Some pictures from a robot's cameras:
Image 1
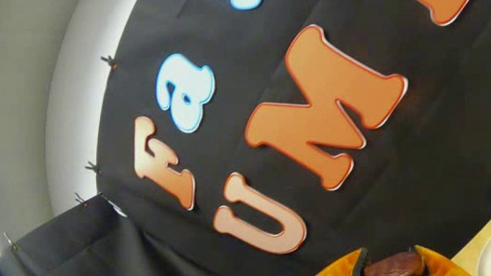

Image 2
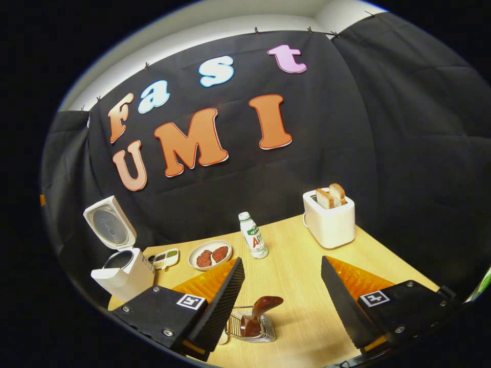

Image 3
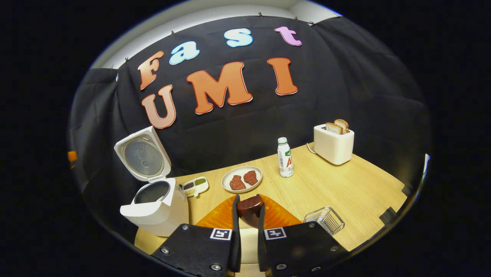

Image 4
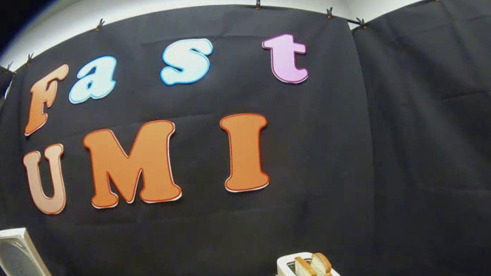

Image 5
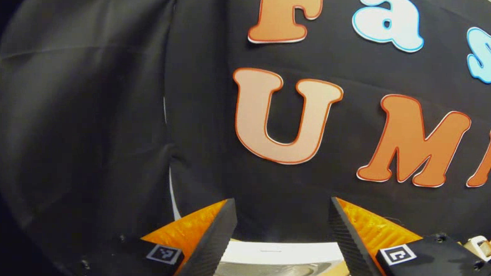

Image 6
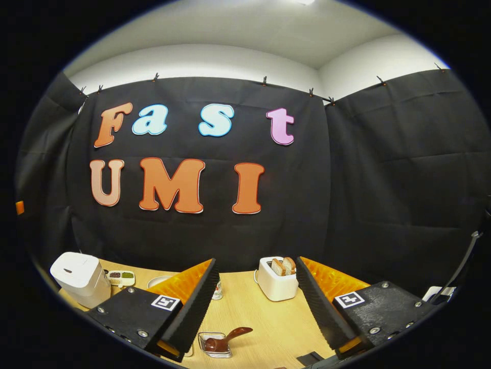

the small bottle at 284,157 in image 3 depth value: 45.4 cm
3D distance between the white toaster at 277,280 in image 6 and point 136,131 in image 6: 107.2 cm
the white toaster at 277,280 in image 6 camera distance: 47.2 cm
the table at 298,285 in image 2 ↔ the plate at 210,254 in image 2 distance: 38.8 cm
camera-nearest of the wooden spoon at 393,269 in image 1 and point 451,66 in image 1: the wooden spoon at 393,269 in image 1
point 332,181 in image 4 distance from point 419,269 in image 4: 57.1 cm
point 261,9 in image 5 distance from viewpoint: 48.9 cm
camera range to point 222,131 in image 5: 70.2 cm
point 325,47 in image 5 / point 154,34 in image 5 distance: 57.1 cm
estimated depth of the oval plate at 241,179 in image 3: 56.2 cm
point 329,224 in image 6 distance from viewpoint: 97.2 cm
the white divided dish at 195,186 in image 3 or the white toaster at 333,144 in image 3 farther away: the white divided dish
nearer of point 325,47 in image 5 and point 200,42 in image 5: point 325,47 in image 5
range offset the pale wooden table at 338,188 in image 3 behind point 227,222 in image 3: 23.7 cm
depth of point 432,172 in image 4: 61.0 cm
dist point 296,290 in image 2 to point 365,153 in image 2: 83.0 cm
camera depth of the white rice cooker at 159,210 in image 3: 20.7 cm
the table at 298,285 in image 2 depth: 31.9 cm
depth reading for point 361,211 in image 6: 77.3 cm
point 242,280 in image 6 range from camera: 66.9 cm
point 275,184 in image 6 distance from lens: 91.3 cm
